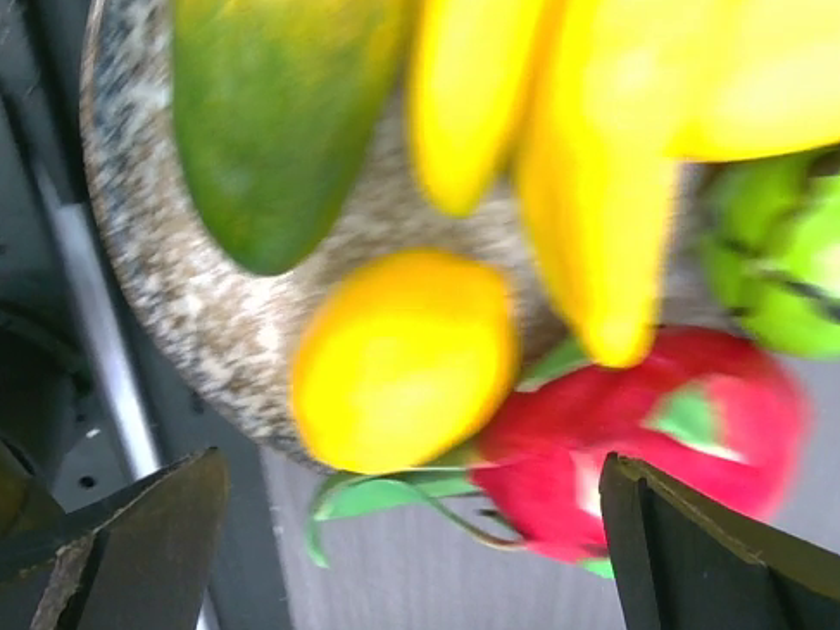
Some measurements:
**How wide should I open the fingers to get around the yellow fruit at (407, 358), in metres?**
About 0.072 metres

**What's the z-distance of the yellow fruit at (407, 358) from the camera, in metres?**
About 0.197 metres

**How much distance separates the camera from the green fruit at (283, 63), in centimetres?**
About 14.7 centimetres

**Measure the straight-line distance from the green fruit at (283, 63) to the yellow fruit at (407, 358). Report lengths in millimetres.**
About 84 millimetres

